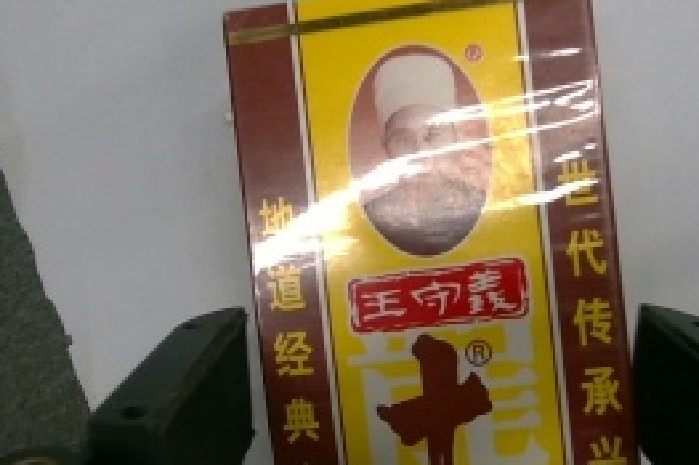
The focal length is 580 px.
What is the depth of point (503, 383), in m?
0.090
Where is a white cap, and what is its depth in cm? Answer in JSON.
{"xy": [413, 81], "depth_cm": 9.1}
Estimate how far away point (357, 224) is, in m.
0.092
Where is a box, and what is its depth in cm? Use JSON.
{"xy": [421, 144], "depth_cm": 9.1}
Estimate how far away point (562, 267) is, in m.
0.089
